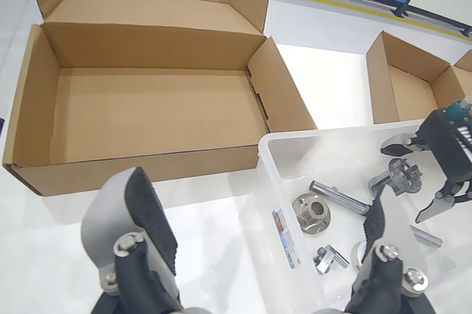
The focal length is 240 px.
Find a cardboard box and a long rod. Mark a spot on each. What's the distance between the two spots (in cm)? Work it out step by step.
Cardboard box: at (150, 65), depth: about 37.1 cm
Long rod: at (334, 195), depth: about 34.2 cm
Difference across the image: about 34.9 cm
Depth difference = 37.1 - 34.2 = 2.9 cm
Total distance = sqrt(difference across the image^2 + depth difference^2) = sqrt(34.9^2 + 2.9^2) = 35.0 cm
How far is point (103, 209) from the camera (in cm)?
8.6
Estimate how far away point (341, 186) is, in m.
0.367
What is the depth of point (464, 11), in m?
2.275
